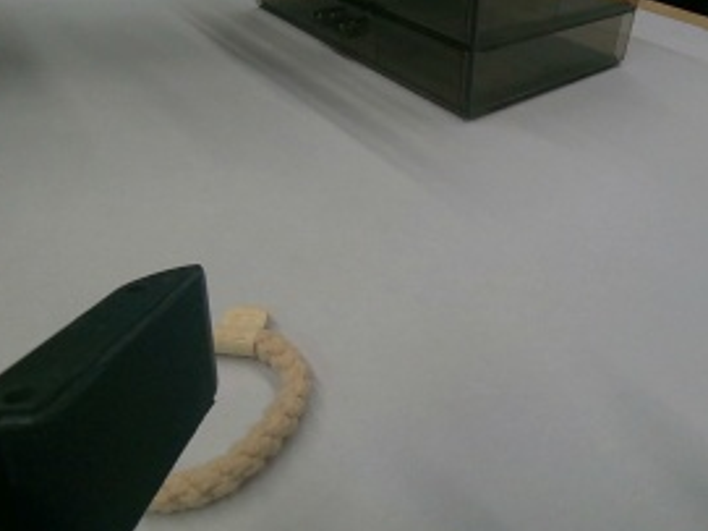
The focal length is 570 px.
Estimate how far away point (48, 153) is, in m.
0.25
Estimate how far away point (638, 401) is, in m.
0.16
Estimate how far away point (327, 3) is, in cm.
34.8
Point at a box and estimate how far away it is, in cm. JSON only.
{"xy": [455, 1], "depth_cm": 26.3}
